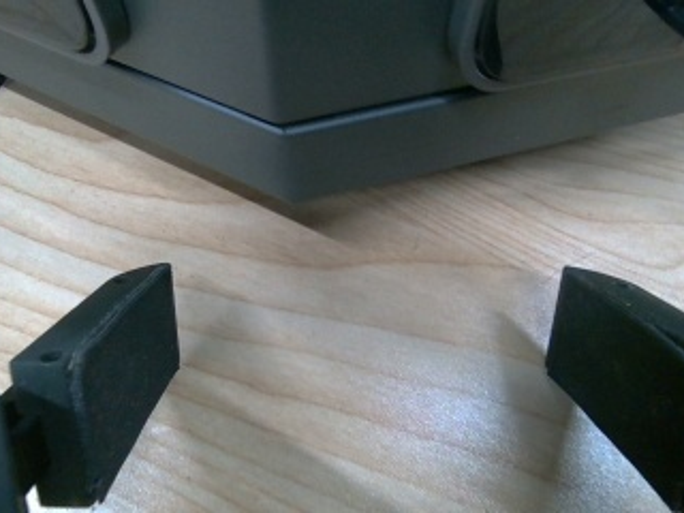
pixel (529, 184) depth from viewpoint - 12.6 centimetres.
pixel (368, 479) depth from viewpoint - 9.1 centimetres.
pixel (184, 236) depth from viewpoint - 11.8 centimetres.
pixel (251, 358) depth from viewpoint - 10.2 centimetres.
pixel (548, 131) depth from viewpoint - 10.2 centimetres.
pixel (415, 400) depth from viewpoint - 9.8 centimetres.
